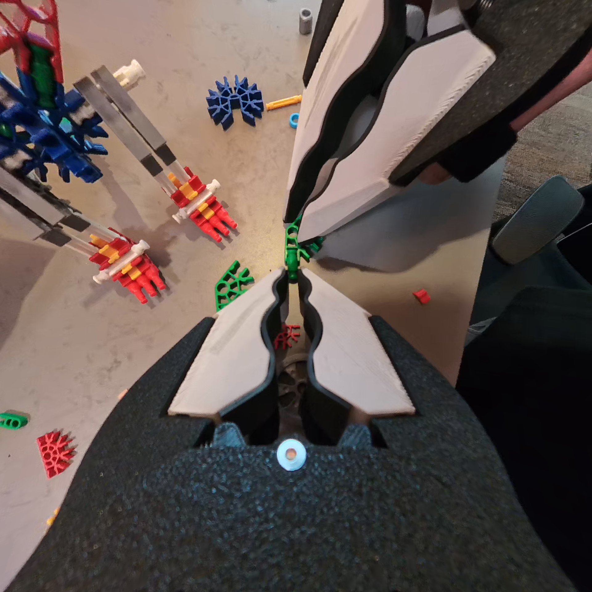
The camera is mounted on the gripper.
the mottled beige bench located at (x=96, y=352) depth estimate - 14.8cm
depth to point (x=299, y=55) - 17.9cm
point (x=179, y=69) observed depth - 17.6cm
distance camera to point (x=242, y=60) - 17.8cm
